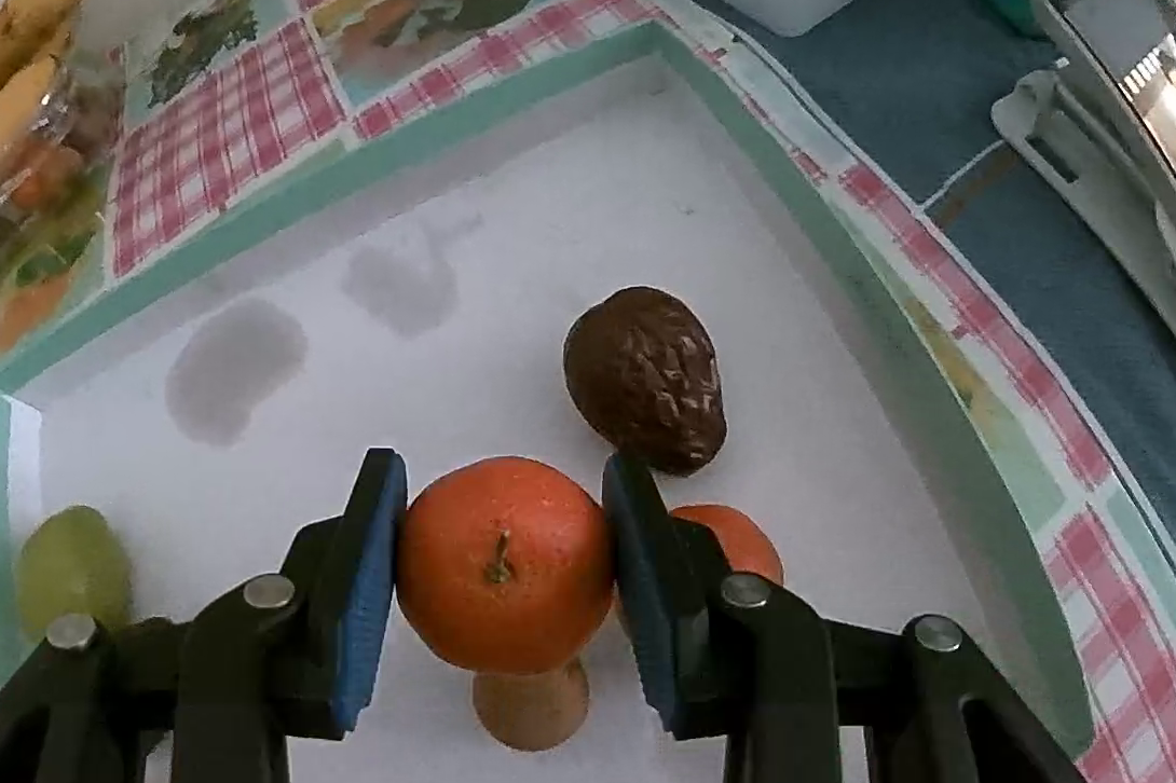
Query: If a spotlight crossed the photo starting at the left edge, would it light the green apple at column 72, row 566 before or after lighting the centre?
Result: Before.
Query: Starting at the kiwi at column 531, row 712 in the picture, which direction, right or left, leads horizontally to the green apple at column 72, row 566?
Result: Left.
